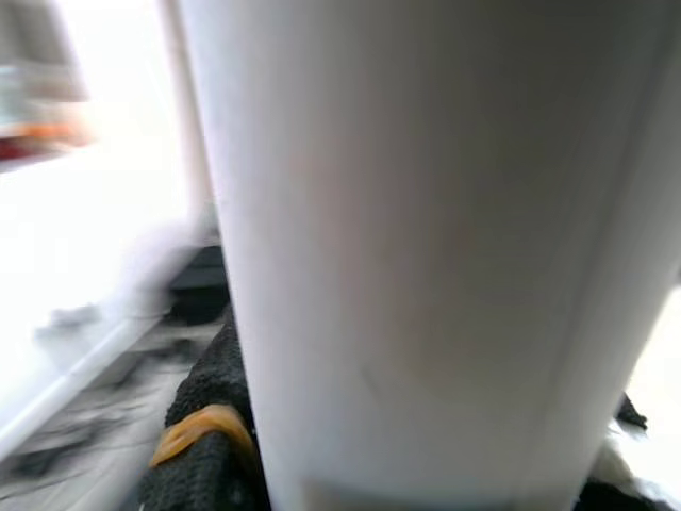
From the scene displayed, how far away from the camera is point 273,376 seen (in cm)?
6.1

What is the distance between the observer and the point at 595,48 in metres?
0.04

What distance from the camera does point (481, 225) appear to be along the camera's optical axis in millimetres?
44

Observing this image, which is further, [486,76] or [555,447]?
[555,447]

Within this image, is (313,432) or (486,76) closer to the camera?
(486,76)

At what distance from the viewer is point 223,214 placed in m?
0.06

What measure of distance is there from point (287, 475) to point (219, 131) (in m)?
0.05

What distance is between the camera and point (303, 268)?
5.1 centimetres

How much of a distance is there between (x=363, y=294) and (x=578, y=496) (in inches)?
1.96

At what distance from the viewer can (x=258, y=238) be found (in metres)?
0.05

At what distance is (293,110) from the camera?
0.04 metres

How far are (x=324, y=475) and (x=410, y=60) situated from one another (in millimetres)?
57

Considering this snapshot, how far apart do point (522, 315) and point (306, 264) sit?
0.083ft

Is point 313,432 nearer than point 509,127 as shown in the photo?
No

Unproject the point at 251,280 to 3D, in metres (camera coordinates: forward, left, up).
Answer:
(0.057, 0.012, -0.004)

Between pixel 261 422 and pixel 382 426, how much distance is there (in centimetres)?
1.9

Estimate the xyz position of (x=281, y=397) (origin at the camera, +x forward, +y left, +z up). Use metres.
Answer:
(0.061, 0.009, -0.021)

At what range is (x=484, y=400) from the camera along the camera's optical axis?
2.15 inches

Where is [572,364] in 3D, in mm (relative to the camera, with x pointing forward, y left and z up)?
(53, -29, -14)

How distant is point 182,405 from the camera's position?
63mm
